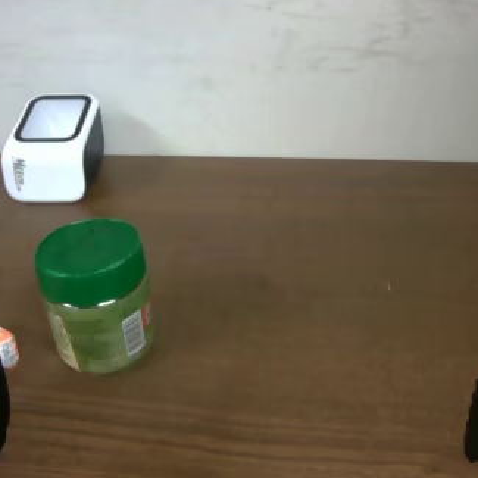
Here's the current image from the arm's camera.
the jar breadth - 0.064 m
depth at the jar - 0.290 m
the jar length - 0.100 m
range to the barcode at <133, 325> - 0.304 m
